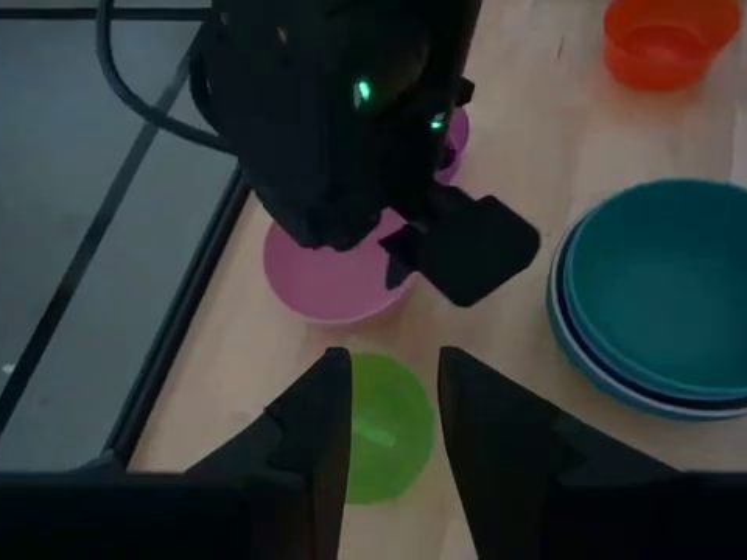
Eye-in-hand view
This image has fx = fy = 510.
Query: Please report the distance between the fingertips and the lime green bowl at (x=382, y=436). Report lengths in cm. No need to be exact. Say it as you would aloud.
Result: thirty-five centimetres
